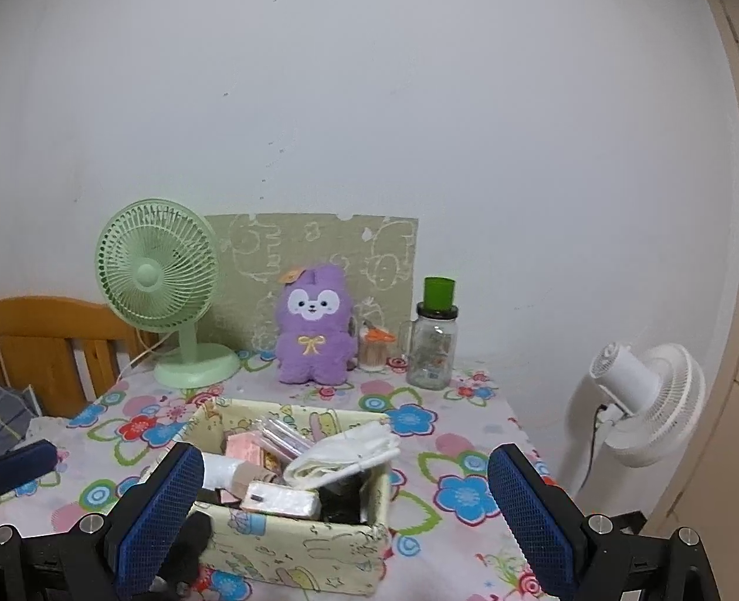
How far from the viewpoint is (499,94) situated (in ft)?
2.020

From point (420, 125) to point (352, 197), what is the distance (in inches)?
7.71

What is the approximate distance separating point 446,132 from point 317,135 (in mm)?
245

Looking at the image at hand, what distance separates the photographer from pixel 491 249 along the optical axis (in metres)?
0.697

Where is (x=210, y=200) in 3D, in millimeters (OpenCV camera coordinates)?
(-314, -209, 659)

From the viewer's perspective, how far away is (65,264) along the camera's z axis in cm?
66.3

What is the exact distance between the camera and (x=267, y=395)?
0.555 metres

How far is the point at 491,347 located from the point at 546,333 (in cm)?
13.6

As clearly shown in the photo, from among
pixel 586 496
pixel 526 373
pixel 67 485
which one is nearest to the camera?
pixel 67 485

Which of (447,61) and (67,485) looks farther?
(447,61)

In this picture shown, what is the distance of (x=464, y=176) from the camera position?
662mm

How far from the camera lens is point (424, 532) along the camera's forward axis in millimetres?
302

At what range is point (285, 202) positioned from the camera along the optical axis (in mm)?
668

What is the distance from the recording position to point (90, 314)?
2.189 feet

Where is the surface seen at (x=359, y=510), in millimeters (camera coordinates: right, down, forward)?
(-7, 196, 299)

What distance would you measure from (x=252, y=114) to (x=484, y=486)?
732 millimetres

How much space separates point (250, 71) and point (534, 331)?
804 mm

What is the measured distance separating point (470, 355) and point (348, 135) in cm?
51.0

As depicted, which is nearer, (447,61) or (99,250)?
(99,250)

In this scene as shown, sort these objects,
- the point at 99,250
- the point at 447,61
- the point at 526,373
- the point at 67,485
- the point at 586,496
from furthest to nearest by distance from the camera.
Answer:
1. the point at 586,496
2. the point at 526,373
3. the point at 447,61
4. the point at 99,250
5. the point at 67,485

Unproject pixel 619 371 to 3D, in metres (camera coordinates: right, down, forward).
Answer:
(0.502, 0.123, 0.585)

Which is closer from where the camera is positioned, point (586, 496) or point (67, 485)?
point (67, 485)

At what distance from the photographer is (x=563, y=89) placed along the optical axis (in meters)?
0.605
